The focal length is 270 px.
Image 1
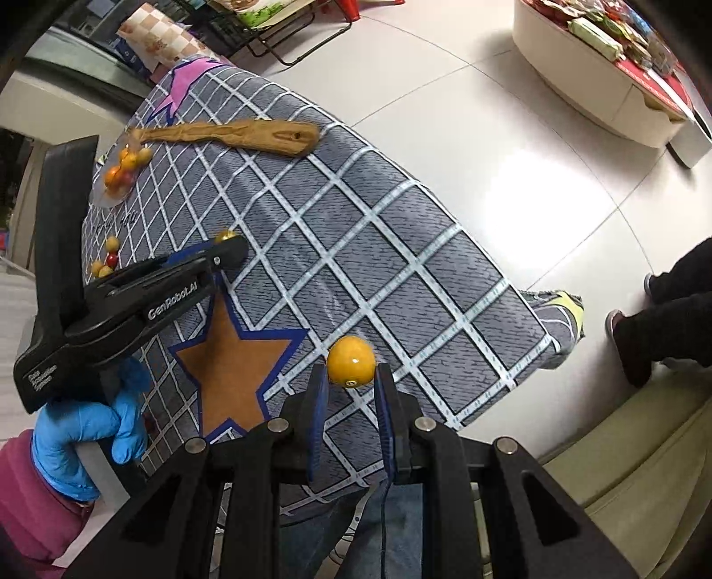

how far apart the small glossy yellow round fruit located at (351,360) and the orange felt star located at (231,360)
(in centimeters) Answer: 12.9cm
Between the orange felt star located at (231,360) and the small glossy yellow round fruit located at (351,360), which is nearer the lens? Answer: the small glossy yellow round fruit
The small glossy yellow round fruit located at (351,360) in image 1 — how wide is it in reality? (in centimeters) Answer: 2.2cm
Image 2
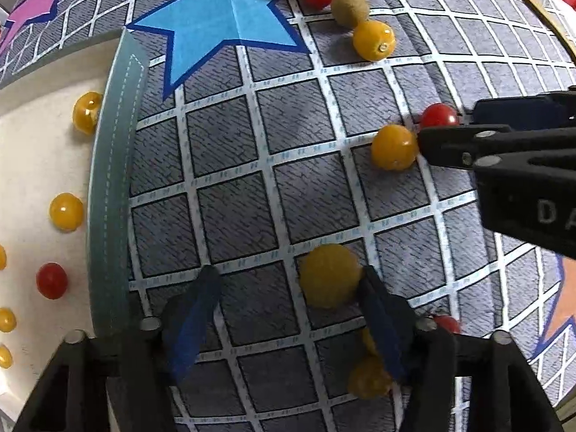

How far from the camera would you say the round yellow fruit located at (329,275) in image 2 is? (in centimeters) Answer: 10.5cm
